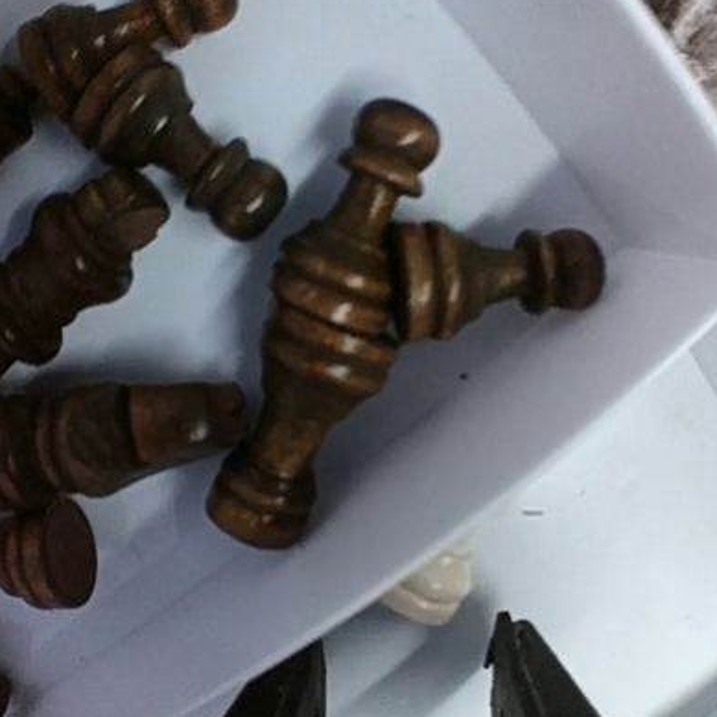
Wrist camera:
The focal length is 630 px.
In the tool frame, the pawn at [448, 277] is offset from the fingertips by 0cm right, 6cm up and 1cm forward.
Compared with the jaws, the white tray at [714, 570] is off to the right.
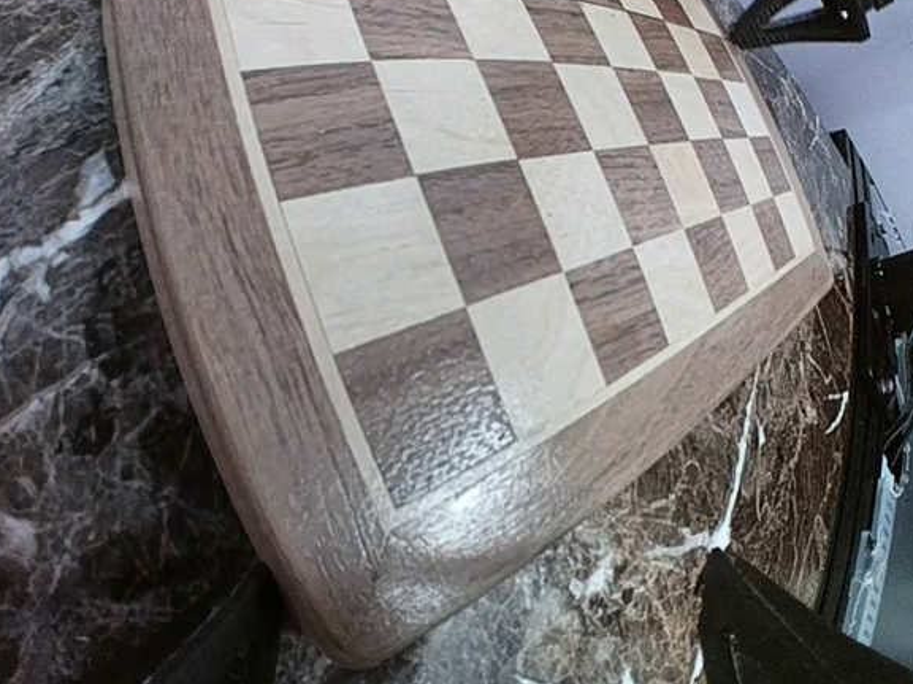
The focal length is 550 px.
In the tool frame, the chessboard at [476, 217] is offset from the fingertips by 0cm left, 5cm up and 6cm forward.
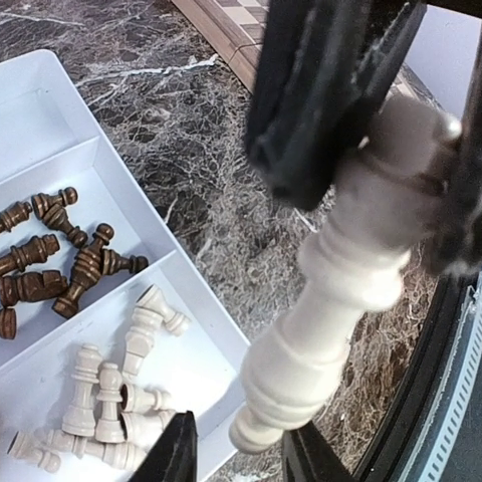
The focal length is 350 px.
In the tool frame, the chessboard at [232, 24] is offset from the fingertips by 0cm left, 16cm up and 28cm forward.
